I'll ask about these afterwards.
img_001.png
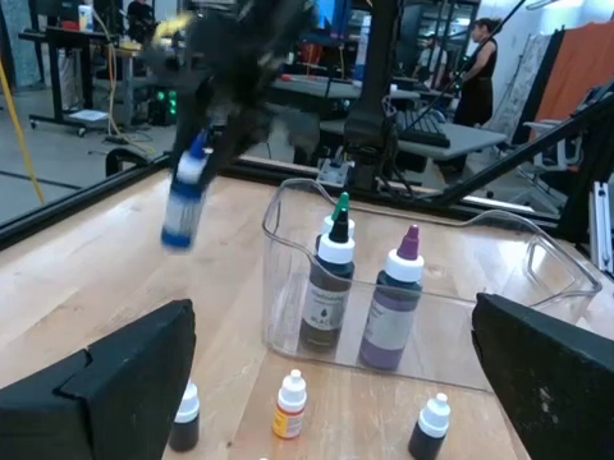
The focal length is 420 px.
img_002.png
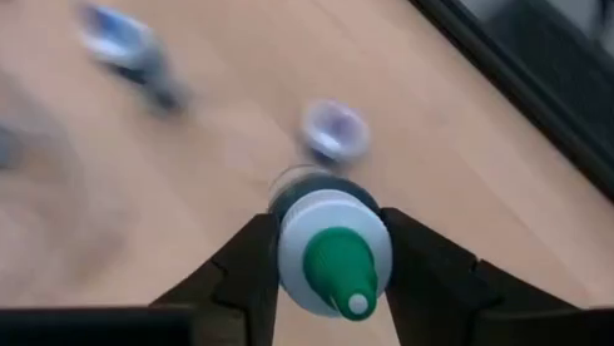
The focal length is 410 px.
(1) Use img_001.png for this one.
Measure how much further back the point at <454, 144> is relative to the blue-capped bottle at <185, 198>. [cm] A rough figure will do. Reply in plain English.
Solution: 70 centimeters, approximately.
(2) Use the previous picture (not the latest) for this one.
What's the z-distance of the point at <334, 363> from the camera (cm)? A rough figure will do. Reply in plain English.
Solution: Its depth is about 34 centimeters.
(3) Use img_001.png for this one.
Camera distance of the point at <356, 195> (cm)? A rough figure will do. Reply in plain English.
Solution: Depth: 75 centimeters.
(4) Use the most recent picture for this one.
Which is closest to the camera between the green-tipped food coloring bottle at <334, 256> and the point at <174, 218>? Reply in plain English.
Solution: The green-tipped food coloring bottle at <334, 256> is in front.
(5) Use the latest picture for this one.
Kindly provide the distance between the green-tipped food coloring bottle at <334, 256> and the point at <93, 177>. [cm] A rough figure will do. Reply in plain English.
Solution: Close to 28 centimeters.
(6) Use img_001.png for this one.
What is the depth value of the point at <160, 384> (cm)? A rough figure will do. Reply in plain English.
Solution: It's about 8 centimeters away.
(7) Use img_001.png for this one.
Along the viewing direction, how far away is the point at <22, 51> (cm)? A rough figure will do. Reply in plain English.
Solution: Its depth is about 418 centimeters.
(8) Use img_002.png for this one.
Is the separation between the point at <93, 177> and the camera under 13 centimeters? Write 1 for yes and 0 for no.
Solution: 0
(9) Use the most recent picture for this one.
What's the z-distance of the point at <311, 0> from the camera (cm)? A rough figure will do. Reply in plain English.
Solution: Approximately 35 centimeters.
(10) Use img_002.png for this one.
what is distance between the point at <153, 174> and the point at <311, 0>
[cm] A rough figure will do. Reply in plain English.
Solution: Looks like 20 centimeters.
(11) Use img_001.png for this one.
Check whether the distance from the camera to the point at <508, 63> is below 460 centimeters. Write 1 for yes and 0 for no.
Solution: 1
